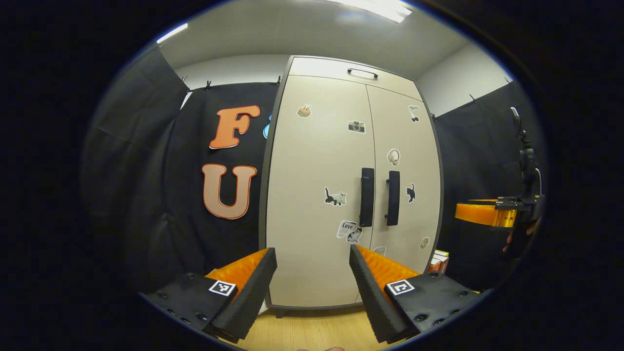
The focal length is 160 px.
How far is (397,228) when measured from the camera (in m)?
0.347

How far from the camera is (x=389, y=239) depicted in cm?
34.4

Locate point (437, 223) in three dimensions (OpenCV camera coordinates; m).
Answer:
(0.387, 0.158, 0.346)

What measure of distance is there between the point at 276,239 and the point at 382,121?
45.5 cm

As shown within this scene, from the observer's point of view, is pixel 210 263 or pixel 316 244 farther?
pixel 210 263

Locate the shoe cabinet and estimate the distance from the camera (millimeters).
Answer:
[312,195], 347 millimeters

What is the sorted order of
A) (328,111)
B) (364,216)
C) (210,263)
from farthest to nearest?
(210,263)
(328,111)
(364,216)

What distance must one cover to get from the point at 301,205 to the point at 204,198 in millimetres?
673

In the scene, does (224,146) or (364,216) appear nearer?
(364,216)

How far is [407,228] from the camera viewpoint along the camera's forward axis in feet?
1.150

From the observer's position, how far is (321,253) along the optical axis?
0.331 metres

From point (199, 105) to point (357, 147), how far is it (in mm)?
1101

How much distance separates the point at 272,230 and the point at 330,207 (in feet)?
0.481

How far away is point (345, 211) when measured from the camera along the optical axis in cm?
34.8

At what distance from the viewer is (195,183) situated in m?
0.700

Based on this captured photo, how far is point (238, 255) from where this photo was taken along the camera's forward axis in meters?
0.717

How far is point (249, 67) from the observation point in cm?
103.9

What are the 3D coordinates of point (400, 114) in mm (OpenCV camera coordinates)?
(288, -235, 405)
